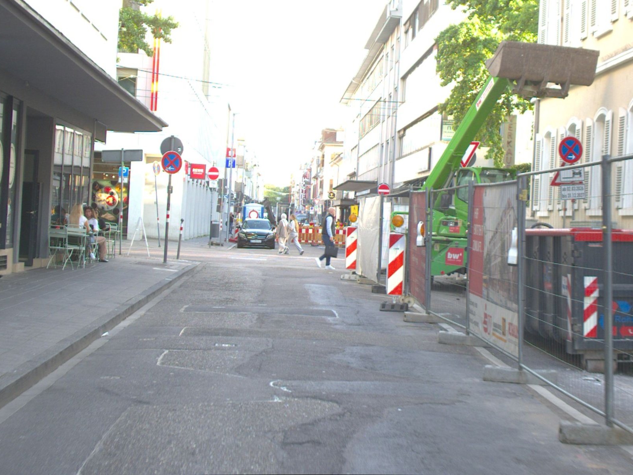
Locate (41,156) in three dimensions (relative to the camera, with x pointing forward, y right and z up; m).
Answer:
(27.79, -5.66, 1.66)

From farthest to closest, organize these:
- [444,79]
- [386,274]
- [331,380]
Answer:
[444,79] > [386,274] > [331,380]

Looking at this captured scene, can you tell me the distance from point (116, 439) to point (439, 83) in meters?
56.6

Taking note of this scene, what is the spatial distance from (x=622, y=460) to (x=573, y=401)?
3.06 metres

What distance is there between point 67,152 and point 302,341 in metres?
13.5

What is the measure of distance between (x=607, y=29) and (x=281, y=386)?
19.8 meters

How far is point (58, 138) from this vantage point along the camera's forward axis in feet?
92.4

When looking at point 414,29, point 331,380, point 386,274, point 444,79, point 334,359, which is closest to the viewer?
point 331,380

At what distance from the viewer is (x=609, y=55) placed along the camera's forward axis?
28415 mm

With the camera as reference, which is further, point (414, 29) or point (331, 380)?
point (414, 29)

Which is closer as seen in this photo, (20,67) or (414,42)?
(20,67)

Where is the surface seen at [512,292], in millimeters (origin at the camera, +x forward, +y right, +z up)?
(14332, 2065, -576)

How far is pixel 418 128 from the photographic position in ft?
245

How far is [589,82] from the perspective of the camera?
28.5 metres

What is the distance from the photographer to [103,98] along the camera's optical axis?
27.5m

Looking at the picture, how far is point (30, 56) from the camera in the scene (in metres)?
20.4

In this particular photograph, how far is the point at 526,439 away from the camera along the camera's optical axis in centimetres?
984

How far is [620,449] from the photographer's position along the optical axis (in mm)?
9519

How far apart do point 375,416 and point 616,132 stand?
2030 cm

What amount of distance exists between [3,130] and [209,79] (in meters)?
49.7

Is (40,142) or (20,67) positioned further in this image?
(40,142)

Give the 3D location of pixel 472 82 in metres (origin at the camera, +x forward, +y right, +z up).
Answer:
(53.92, 6.20, 6.11)

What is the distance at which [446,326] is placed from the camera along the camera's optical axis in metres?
19.9
